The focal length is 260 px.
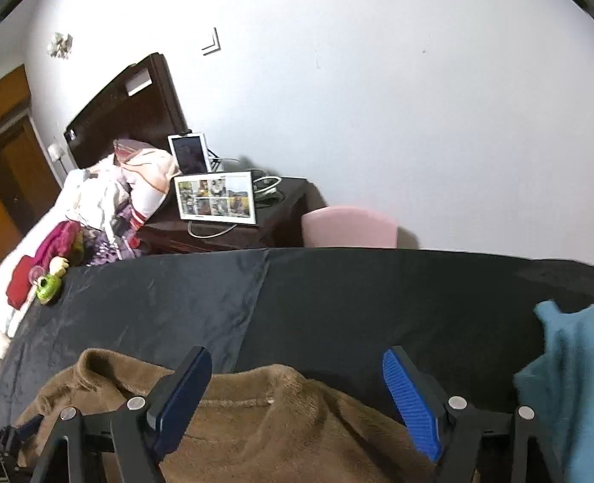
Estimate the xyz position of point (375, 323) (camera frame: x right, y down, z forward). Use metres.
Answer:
(0.072, 0.074, 0.226)

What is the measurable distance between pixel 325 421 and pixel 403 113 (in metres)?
0.679

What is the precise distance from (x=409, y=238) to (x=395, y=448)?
0.770 metres

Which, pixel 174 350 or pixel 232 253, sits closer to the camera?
pixel 174 350

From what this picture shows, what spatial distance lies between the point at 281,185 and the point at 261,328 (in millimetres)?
658

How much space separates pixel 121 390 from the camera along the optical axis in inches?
7.22

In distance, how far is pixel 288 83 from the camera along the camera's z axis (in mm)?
669

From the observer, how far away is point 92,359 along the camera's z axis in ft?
0.617

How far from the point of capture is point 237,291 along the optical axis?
284 mm

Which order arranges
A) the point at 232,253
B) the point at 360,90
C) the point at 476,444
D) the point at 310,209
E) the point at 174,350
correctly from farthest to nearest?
the point at 310,209 → the point at 360,90 → the point at 232,253 → the point at 174,350 → the point at 476,444

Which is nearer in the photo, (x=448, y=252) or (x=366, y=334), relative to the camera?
(x=366, y=334)

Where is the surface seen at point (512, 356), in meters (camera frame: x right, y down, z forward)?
(0.200, 0.096, 0.164)

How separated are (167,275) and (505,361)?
40.5 centimetres

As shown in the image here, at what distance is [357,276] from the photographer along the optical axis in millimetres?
272

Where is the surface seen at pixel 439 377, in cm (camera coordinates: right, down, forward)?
(11.9, 10.8, 17.3)

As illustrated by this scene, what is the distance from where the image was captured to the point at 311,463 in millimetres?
129

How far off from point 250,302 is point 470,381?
0.228 metres

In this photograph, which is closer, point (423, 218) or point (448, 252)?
point (448, 252)

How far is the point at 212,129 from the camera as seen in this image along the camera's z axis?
90.2 centimetres

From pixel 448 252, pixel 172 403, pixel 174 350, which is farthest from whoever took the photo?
pixel 448 252

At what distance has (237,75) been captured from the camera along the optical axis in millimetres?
712

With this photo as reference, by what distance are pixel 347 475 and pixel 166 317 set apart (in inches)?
9.85

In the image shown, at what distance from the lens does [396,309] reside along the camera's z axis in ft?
0.765
